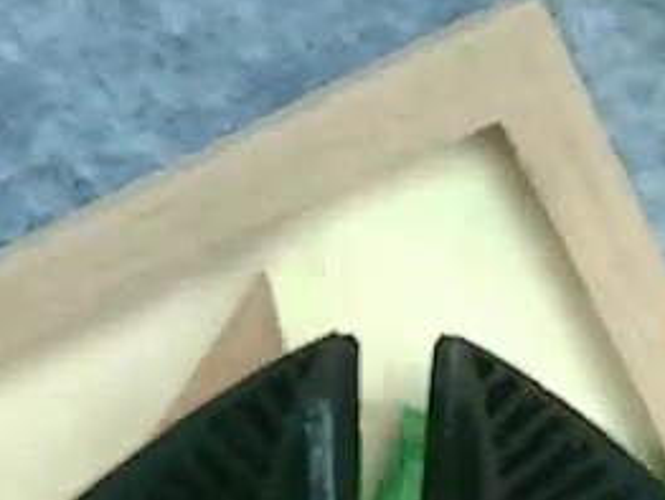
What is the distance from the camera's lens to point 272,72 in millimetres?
128

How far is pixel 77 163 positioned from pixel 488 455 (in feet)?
0.193

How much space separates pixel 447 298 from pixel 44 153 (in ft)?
0.160

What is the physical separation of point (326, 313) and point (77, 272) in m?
0.028

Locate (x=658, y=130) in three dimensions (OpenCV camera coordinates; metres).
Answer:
(0.037, -0.013, 0.127)

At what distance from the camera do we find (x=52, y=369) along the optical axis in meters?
0.139

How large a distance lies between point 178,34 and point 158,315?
0.033 meters

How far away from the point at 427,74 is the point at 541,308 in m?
0.032

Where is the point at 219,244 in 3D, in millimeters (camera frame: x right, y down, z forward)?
(-13, -1, 130)

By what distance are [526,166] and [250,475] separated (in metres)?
0.044

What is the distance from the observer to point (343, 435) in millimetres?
116

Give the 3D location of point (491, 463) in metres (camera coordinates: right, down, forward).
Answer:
(0.014, 0.019, 0.105)

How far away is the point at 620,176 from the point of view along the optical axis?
0.399ft

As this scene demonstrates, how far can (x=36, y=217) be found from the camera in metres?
0.136

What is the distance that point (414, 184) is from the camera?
0.418 feet

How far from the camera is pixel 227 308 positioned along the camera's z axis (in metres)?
0.135

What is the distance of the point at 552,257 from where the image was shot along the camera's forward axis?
0.130m

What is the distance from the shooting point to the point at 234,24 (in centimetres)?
12.7
